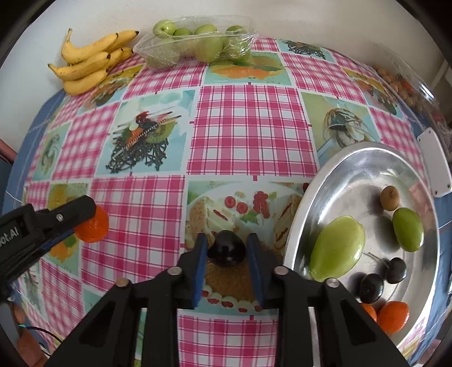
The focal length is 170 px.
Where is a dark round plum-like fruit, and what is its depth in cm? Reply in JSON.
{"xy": [228, 251], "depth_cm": 11.7}
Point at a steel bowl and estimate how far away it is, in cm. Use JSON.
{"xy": [347, 186], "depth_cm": 13.6}
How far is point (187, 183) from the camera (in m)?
0.153
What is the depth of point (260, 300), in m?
0.068
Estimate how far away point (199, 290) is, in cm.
7.5
